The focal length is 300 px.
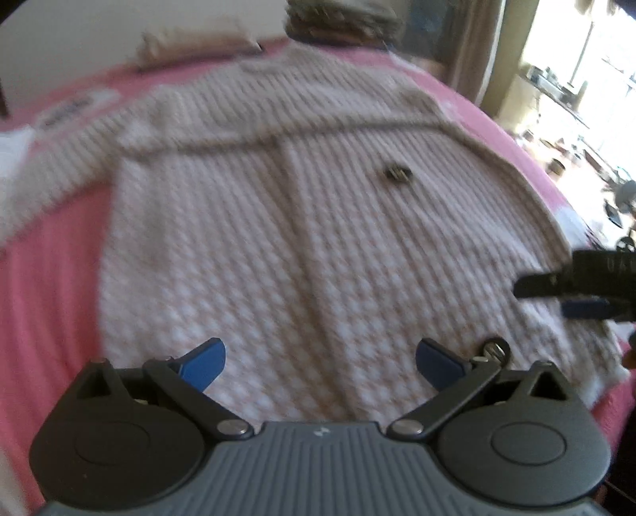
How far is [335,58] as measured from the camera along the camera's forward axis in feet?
1.360

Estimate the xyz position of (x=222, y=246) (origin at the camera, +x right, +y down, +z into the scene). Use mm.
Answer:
(-68, -17, 198)

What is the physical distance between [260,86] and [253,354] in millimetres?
324

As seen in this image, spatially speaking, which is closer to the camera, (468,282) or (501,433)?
(501,433)

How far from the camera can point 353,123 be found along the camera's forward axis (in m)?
0.292

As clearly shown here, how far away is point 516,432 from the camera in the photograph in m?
0.050

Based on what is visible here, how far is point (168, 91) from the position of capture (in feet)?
1.020

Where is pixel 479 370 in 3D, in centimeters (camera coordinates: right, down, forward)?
(5.1, 3.2, 8.3)

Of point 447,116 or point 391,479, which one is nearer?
point 391,479

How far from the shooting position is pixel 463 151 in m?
0.313

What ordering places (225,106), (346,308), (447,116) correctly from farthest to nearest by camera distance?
(447,116) → (225,106) → (346,308)

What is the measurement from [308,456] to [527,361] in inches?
7.03

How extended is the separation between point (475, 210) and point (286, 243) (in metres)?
0.174

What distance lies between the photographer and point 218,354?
0.408ft

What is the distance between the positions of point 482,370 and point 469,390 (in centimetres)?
1.4

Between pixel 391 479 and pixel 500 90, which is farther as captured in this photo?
pixel 500 90

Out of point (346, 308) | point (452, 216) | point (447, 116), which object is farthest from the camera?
point (447, 116)

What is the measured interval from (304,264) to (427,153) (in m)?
0.204

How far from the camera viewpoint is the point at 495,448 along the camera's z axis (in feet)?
0.153

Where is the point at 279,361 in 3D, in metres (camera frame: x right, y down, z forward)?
(-0.023, 0.051, 0.160)

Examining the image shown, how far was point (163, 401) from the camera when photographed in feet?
0.242

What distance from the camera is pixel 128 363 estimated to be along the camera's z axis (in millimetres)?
138

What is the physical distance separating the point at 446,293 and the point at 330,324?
0.082m
